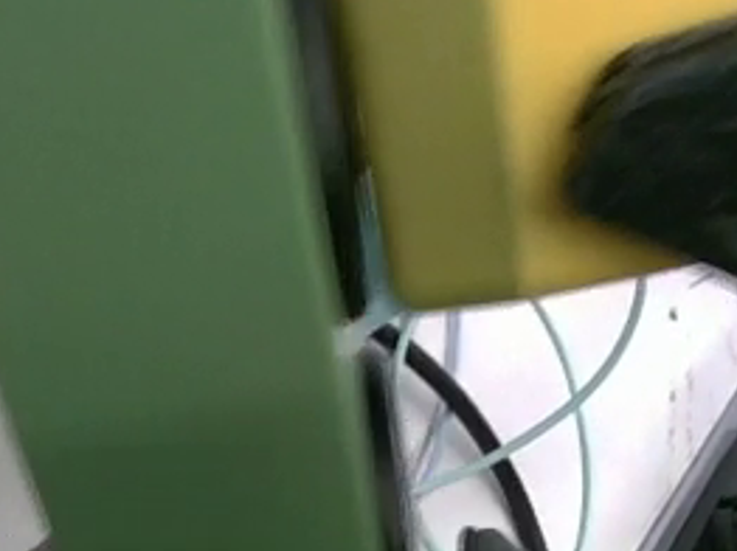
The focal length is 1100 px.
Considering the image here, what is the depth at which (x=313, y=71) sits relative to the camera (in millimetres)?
87

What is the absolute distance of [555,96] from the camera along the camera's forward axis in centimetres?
9.5

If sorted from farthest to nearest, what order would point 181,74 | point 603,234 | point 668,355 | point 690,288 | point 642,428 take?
point 690,288
point 668,355
point 642,428
point 603,234
point 181,74

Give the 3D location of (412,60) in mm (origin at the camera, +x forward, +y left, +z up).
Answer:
(94, -4, 18)

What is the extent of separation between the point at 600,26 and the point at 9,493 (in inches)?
6.37

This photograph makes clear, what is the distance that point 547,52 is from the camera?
0.094 meters

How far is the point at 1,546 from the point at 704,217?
161 millimetres

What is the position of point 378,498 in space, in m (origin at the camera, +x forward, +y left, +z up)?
(0.094, -0.001, -0.020)

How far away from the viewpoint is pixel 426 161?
0.321 ft

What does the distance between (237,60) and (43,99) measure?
0.014m

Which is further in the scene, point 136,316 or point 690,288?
point 690,288

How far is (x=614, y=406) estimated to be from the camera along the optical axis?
45.4cm

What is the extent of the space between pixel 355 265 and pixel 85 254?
0.083 ft

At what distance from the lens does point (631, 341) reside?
48.8 centimetres

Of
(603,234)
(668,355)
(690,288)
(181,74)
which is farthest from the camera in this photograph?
(690,288)

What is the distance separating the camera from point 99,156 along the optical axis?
7.8 centimetres

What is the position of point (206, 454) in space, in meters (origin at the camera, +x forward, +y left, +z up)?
(0.088, 0.013, -0.015)

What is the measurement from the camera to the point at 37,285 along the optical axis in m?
0.082

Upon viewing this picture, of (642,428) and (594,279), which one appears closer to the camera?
(594,279)

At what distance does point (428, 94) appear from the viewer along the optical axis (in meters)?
0.095

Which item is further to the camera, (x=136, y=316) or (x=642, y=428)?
(x=642, y=428)
